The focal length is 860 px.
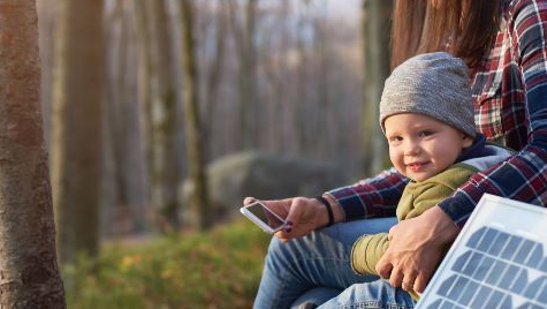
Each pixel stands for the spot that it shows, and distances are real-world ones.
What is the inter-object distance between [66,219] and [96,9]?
6.27ft

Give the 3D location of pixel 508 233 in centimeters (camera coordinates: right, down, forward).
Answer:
(54, 18, 201)

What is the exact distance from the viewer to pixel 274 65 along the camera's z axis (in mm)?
46484

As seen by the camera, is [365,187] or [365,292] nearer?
[365,292]

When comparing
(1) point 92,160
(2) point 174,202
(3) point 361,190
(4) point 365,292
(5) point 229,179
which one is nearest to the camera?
(4) point 365,292

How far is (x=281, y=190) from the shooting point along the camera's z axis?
1949cm

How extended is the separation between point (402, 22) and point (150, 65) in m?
12.0

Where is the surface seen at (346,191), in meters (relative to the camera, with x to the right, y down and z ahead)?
(0.25, 0.13, 2.94)

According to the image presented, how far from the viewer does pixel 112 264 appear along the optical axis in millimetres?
7773

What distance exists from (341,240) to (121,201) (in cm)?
2125

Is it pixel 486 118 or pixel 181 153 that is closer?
pixel 486 118

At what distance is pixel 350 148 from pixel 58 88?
45123 millimetres

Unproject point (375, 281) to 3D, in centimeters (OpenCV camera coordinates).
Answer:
(29, 36, 249)

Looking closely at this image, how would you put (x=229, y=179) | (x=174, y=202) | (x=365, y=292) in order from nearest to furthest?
1. (x=365, y=292)
2. (x=174, y=202)
3. (x=229, y=179)

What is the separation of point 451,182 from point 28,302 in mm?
1303

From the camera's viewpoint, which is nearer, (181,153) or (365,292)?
(365,292)

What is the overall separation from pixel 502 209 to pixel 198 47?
35681 millimetres

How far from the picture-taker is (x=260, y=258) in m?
6.96

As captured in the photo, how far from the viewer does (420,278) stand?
2.21 meters

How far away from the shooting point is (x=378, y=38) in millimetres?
7837

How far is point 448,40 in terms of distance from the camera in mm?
2735

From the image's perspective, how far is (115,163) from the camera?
23.5 m

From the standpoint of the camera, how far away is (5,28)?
8.14 feet
